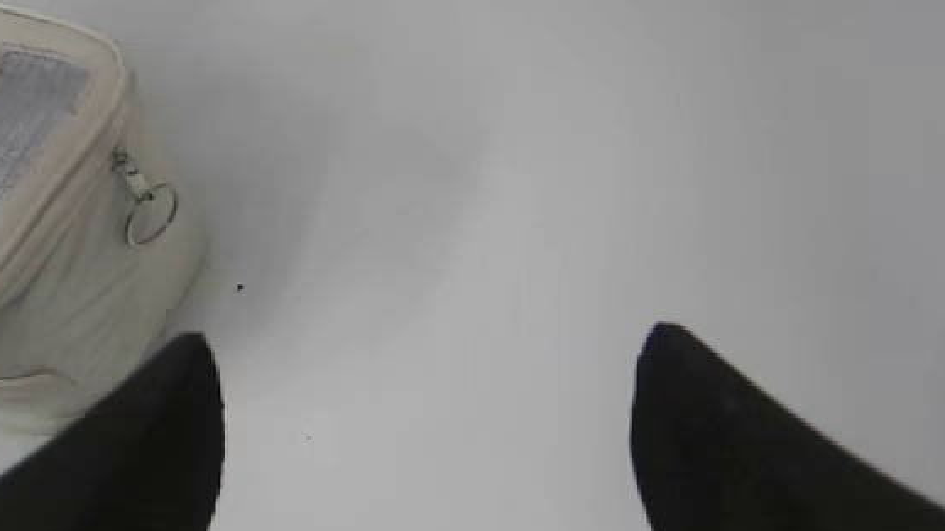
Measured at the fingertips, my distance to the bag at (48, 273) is 220 mm.
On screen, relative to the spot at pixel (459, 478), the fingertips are higher.
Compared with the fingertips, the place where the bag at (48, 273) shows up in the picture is higher.
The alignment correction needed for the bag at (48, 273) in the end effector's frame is 132 mm to the left and 63 mm down.
